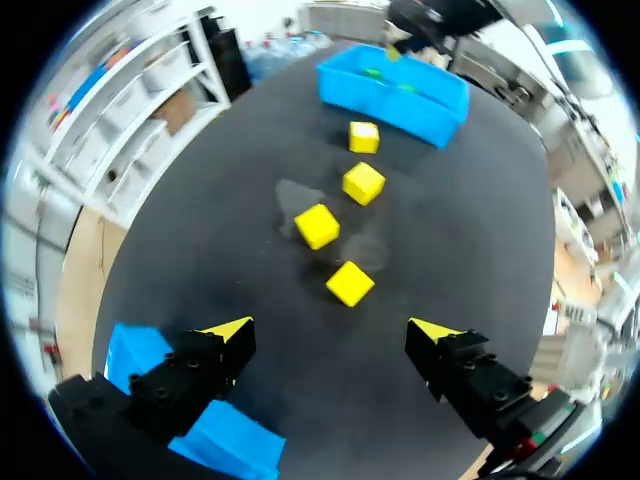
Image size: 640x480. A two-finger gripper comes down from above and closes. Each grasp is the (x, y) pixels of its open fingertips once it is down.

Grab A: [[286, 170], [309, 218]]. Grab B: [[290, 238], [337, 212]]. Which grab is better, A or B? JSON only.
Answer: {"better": "B", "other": "finger_hits_object"}

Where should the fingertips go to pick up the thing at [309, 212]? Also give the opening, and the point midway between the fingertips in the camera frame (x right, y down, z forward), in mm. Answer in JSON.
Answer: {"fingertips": [[296, 245], [339, 217]], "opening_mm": 55, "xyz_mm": [-12, -14, 224]}

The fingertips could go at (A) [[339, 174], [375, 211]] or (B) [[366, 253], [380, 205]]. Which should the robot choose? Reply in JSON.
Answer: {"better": "A", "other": "misses"}

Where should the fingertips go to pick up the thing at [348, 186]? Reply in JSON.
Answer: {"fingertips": [[345, 166], [380, 213]]}

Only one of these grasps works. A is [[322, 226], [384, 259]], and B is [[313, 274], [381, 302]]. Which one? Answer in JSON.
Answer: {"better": "B", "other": "misses"}

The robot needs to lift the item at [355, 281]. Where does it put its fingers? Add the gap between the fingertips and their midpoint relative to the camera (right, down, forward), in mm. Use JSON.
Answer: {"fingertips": [[328, 267], [368, 305]], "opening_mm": 55, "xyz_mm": [18, 42, 207]}

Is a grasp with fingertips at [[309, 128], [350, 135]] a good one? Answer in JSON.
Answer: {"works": false, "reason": "finger_hits_object"}

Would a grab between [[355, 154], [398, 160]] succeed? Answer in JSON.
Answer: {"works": false, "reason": "slips"}

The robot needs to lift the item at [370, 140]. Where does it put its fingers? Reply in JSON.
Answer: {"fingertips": [[342, 140], [383, 144]]}

